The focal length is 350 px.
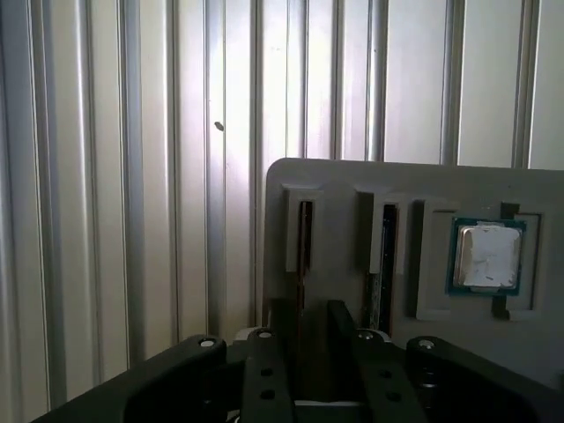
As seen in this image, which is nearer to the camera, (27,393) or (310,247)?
(310,247)

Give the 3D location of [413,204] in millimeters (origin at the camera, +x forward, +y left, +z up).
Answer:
(167, -63, 5)

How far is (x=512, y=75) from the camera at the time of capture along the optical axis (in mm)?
176

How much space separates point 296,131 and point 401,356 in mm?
112

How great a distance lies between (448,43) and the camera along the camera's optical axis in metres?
0.173

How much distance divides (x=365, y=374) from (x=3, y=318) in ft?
0.587

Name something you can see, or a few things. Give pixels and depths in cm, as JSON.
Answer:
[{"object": "ram", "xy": [303, 237], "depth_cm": 14.8}, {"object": "processor chip", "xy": [487, 256], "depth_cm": 16.3}, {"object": "grey tray", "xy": [345, 181], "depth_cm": 16.6}]

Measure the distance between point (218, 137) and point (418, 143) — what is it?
0.329ft

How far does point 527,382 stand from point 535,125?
147 mm

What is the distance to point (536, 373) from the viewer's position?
183mm

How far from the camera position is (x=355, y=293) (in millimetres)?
172

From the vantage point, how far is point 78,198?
168mm

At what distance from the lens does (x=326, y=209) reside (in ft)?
0.545

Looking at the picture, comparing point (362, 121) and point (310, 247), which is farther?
point (362, 121)

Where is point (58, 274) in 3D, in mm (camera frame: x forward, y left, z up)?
(170, 111, -29)

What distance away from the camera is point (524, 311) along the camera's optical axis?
0.557 feet

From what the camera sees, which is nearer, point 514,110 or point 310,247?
point 310,247

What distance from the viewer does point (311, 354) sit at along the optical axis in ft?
0.585
